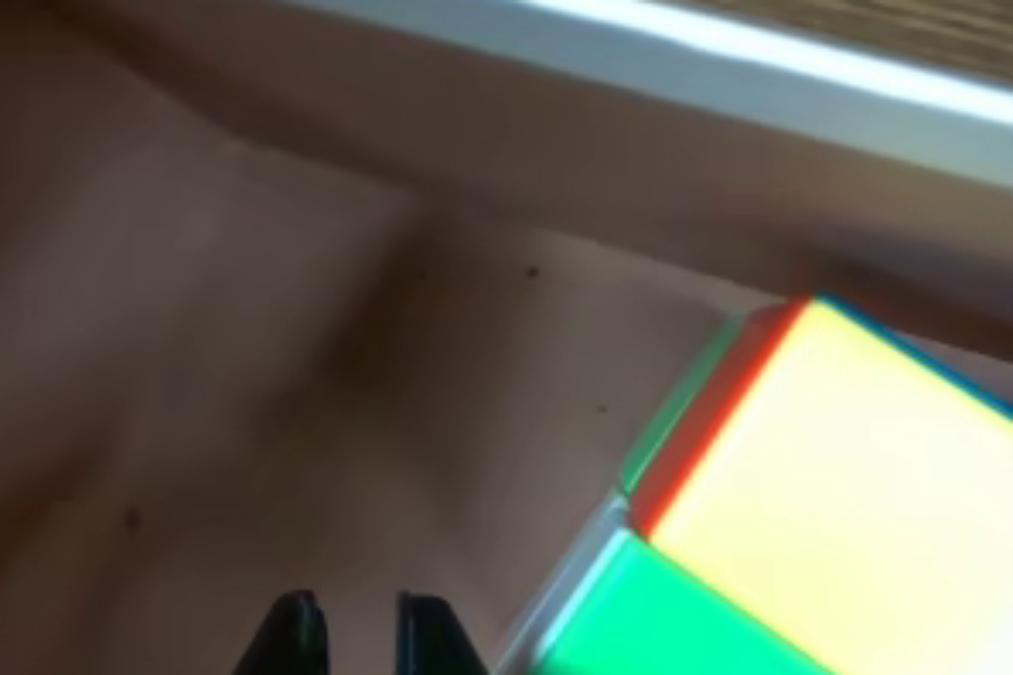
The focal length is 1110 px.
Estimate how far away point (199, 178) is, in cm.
15.5
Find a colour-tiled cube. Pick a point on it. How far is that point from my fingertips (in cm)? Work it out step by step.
Where the fingertips would meet: at (366, 644), depth ≈ 9.5 cm
Colour-tiled cube: at (874, 485), depth ≈ 9.1 cm
Ahead = object depth − fingertip depth = 9.1 − 9.5 = -0.4 cm
Right of the fingertips ≈ 4.2 cm
Down from the fingertips ≈ -1.4 cm
Distance = √(ahead² + right² + down²) = √((-0.4)² + 4.2² + (-1.4)²) = 4.4 cm
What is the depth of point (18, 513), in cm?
15.2
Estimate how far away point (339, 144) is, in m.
0.143
